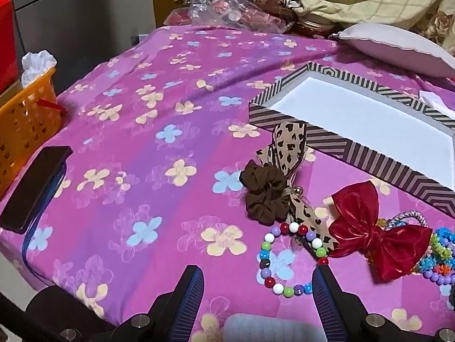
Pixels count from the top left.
Q: If a gradient fades the image to black at its bottom edge, which of the brown scrunchie near column 268, row 205 or the leopard ribbon near column 286, row 150 would be dimmed more?
A: the brown scrunchie
Q: Sharing only one half of the picture, right or left, which half would mostly leave out the pale cushion near column 403, row 48?
A: left
